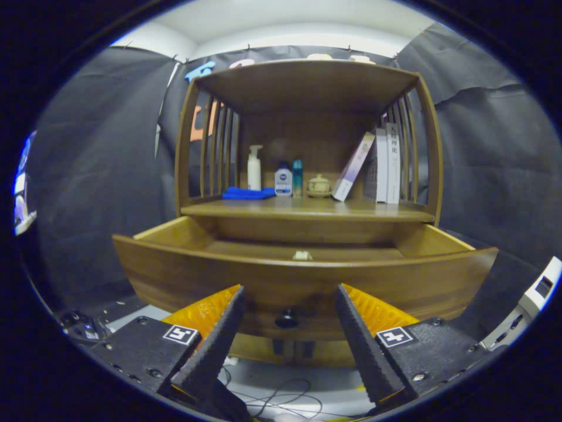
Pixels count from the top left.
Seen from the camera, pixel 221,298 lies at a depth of 12.0 centimetres.
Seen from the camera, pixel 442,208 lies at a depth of 70.4 centimetres.
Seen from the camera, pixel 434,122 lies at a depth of 24.1 centimetres.
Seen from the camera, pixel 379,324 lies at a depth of 7.4 centimetres.
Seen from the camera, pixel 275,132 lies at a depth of 64.8 centimetres.
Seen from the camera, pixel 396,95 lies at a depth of 36.3 centimetres.
